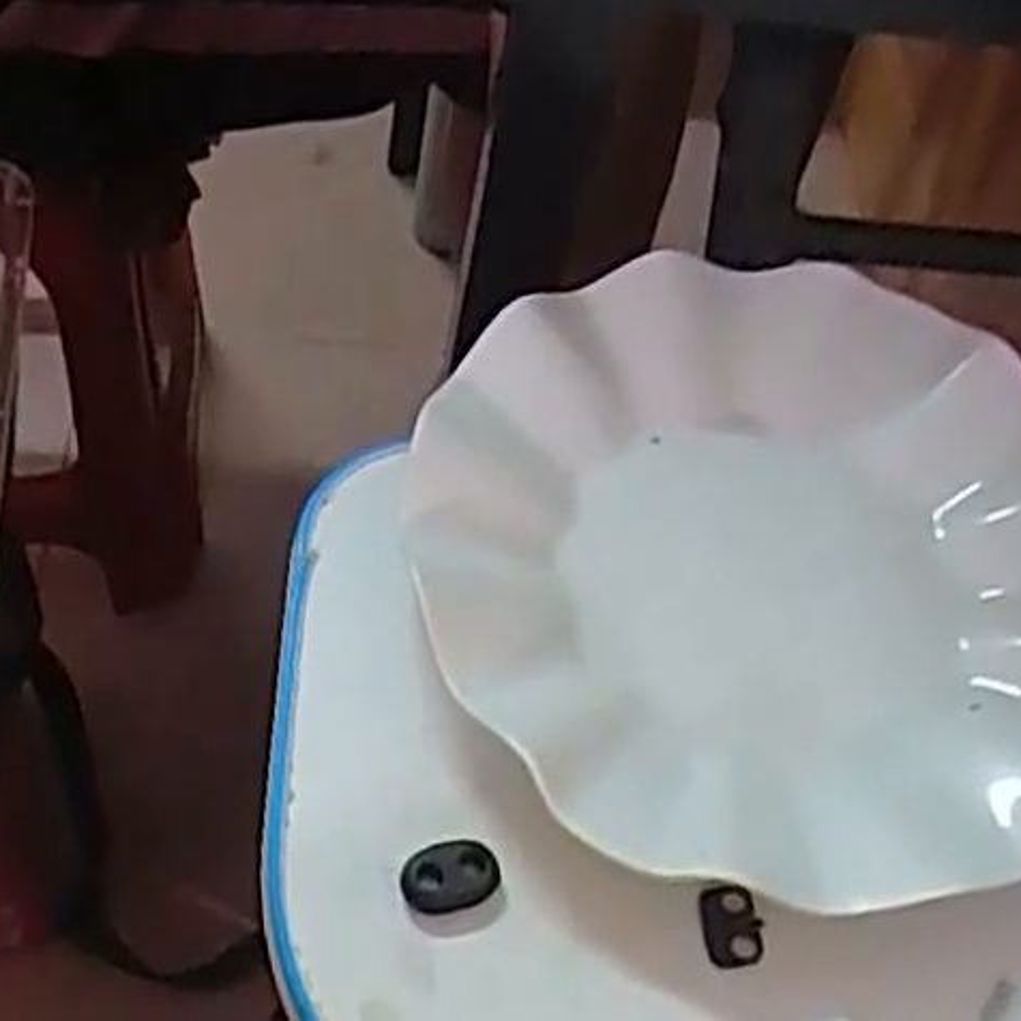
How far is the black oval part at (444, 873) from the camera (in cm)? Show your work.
Endpoints: (399, 877), (501, 877)
Physical size ≈ 2.2 cm
Apparent size = 501 - 399 = 102 px
Focal length ≈ 1530 px
Depth = focal length · physical size / apparent size = 1530 · 2.2 / 102 = 33.0 cm
